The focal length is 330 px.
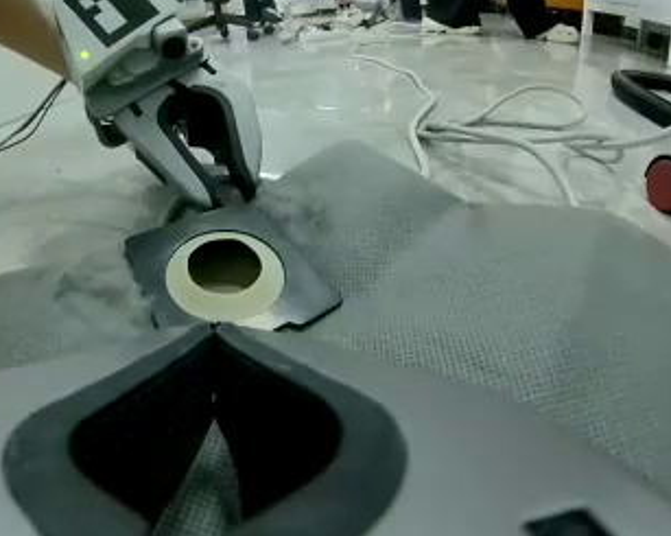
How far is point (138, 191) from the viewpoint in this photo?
0.858 feet

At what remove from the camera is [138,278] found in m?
0.177

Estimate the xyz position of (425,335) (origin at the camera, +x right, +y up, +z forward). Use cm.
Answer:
(4.3, -3.3, 17.3)

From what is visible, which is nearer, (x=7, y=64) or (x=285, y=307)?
(x=285, y=307)

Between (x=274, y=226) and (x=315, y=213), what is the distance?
3.2 cm

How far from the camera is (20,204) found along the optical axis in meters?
0.231

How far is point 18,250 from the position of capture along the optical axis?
0.611ft

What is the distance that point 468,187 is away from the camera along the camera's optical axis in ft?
0.928

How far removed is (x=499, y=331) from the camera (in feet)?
0.571

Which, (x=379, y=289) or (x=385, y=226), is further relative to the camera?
(x=385, y=226)

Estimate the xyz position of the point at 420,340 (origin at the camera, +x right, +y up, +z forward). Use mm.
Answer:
(41, -35, 172)

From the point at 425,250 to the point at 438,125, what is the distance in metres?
0.216

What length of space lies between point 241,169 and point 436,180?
16.9cm

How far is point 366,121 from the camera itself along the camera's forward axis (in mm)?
398

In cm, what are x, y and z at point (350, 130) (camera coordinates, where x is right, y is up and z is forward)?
(2.4, 15.7, 37.4)

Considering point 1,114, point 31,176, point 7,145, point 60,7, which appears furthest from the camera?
point 1,114

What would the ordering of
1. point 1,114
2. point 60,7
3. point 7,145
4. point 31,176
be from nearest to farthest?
point 60,7, point 31,176, point 7,145, point 1,114

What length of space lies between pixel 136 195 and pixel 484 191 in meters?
0.303

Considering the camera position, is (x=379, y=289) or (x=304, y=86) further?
(x=304, y=86)

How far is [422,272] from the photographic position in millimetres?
203

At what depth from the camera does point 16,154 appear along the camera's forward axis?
0.321 meters

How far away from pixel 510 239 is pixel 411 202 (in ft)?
0.229

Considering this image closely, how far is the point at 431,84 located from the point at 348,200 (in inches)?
17.49
